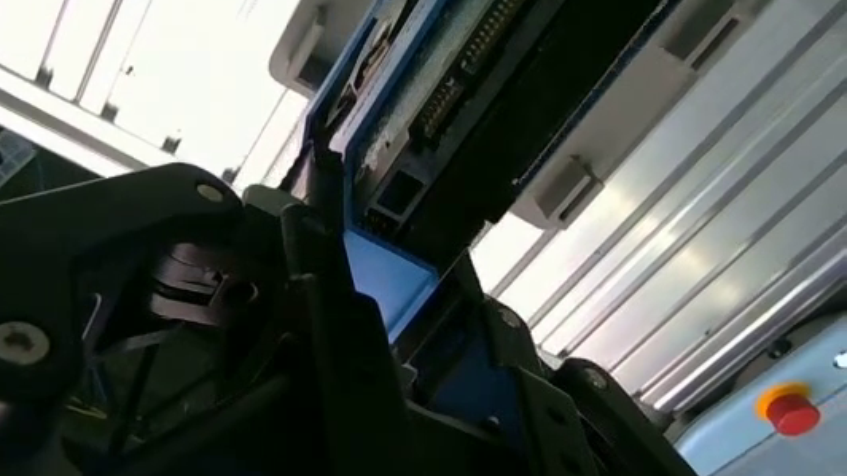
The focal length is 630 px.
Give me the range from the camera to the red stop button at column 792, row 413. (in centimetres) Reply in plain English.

The distance between the lens and the red stop button at column 792, row 413 is 42.2 centimetres.

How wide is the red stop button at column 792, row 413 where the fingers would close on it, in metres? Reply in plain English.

A gripper closing on the red stop button at column 792, row 413 needs an opening of about 0.028 metres.

